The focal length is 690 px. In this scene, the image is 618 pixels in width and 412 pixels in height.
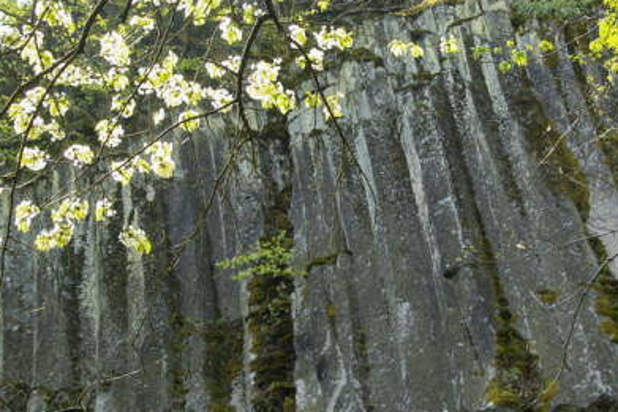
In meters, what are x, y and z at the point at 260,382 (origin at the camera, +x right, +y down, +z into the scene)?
(-0.71, 2.62, 10.26)

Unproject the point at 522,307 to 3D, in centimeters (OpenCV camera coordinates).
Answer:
(276, 131, 873)

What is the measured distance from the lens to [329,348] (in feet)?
31.3

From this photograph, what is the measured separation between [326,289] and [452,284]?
6.22ft

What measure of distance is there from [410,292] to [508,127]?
2.99m

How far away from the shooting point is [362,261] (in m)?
10.0

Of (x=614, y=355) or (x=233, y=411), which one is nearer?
(x=614, y=355)

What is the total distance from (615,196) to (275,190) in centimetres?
548

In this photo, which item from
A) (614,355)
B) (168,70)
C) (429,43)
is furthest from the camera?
(429,43)

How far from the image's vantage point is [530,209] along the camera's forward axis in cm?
939

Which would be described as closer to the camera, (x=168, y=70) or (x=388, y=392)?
(x=168, y=70)

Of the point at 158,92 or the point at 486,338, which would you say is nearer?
the point at 158,92

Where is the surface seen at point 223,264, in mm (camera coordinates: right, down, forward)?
(-1047, 735, 8719)

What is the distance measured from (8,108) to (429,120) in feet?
26.4

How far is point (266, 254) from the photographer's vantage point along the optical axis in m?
10.6

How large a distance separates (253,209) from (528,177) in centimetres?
460

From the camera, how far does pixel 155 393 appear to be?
1053cm

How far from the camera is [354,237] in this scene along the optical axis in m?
10.3

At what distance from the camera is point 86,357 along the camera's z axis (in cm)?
1135

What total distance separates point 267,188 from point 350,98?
6.80 ft

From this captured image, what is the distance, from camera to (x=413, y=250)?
32.0 feet

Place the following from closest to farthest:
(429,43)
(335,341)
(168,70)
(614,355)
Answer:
1. (168,70)
2. (614,355)
3. (335,341)
4. (429,43)

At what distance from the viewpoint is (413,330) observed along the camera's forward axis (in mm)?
9127
